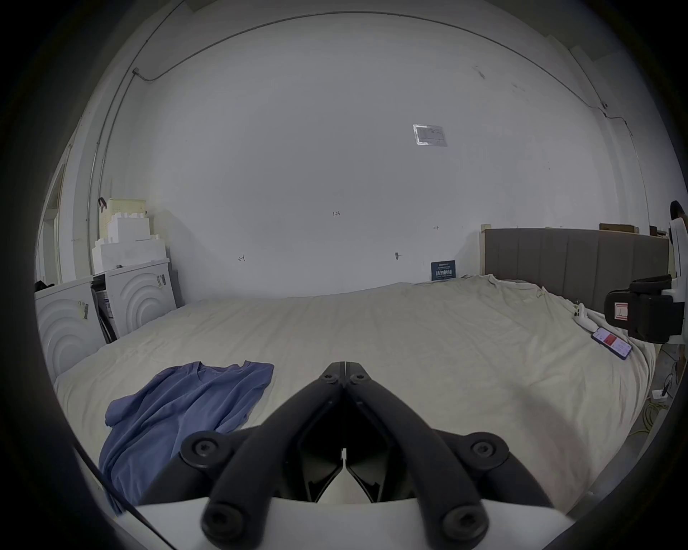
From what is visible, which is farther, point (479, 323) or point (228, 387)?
point (479, 323)

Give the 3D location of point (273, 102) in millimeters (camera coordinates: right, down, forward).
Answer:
(-497, -1200, 1017)

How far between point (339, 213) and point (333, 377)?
1152 millimetres

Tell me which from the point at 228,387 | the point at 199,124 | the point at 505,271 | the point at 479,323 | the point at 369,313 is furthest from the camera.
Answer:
the point at 199,124

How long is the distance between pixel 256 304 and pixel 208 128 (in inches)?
54.49

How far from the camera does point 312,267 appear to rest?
122.0 centimetres

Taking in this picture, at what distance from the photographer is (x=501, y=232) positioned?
0.900 meters

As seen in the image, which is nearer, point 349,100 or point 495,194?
point 349,100

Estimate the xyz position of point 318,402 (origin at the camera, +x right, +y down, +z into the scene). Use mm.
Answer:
(-11, 52, 72)

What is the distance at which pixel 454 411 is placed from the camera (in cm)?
27.4

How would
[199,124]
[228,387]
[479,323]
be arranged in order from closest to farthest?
[228,387]
[479,323]
[199,124]

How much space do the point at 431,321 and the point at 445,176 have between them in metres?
0.995

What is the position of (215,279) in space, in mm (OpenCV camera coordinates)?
(-906, 25, 1238)

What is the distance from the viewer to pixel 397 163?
1106 millimetres

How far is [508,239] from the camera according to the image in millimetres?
843

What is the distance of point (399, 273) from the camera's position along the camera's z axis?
1.222 metres

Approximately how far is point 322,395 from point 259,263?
1.267 m

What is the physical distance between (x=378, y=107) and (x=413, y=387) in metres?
1.497

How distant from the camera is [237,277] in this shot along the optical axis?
123.5 centimetres

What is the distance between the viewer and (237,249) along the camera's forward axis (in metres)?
1.204

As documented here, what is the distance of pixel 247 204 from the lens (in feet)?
3.785

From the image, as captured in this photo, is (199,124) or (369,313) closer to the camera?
(369,313)

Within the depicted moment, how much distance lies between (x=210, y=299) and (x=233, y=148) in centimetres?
107.0
